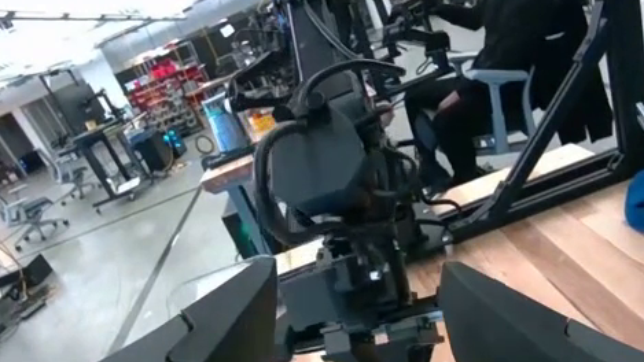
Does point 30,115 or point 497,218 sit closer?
point 497,218

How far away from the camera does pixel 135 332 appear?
2.60m

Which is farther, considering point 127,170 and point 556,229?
point 127,170

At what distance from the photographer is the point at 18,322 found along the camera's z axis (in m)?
3.40

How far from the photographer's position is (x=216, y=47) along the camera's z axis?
5647 millimetres

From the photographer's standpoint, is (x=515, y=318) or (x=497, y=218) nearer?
(x=515, y=318)

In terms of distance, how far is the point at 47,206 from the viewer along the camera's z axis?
5393 mm

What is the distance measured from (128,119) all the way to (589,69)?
228.90 inches

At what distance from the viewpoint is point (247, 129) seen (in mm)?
1945

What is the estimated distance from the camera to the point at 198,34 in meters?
5.60

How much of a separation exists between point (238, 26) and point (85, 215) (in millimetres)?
3030

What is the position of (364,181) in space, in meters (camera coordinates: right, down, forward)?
(0.027, 0.001, 0.281)

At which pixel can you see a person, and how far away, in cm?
(525, 22), 193.5 cm

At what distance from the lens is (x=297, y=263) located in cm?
78.7

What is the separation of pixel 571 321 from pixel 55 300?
422.0cm

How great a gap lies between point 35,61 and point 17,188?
1.51 metres

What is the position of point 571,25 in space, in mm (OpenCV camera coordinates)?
(1077, -669, 1949)

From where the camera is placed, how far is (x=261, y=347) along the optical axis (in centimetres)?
8.7
